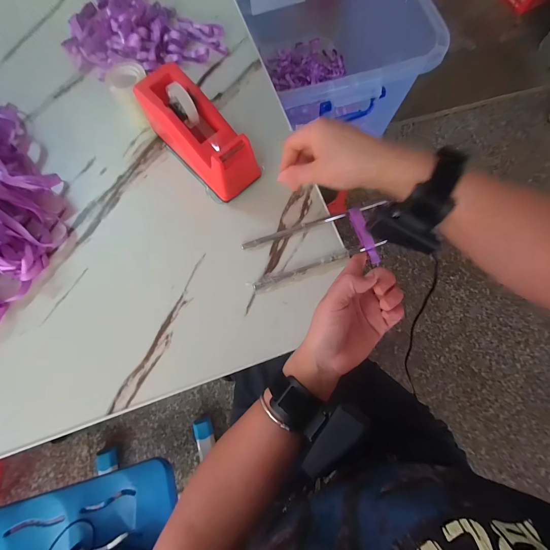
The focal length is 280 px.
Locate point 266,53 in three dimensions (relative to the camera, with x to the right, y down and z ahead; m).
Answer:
(-0.023, -0.571, 0.729)

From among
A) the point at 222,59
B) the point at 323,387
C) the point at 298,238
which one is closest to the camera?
the point at 323,387

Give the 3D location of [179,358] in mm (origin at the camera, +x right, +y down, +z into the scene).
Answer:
(-102, 90, 303)

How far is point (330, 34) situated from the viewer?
2.374 feet

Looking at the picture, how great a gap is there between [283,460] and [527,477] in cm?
109.5

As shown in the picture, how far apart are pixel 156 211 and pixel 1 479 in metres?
1.047

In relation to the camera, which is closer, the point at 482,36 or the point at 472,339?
the point at 472,339

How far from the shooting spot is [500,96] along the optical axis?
4.138 ft

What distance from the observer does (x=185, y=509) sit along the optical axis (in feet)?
0.793

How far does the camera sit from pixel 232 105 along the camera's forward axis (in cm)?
39.1

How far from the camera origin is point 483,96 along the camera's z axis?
124.6 centimetres

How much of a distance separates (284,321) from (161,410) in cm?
82.8

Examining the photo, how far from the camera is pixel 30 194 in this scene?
1.096 ft

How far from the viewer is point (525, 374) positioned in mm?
964

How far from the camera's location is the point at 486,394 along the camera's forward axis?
3.117 ft

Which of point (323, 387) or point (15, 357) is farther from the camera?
point (15, 357)

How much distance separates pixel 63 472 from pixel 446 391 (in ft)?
4.101

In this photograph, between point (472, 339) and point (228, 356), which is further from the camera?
point (472, 339)

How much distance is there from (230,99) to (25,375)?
0.426 meters

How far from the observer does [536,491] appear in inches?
34.29

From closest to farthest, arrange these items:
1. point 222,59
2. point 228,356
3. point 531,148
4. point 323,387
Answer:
point 323,387
point 228,356
point 222,59
point 531,148

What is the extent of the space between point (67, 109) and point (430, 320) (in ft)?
3.657

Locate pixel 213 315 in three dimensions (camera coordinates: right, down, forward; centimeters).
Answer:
(-6.9, 4.5, 31.6)
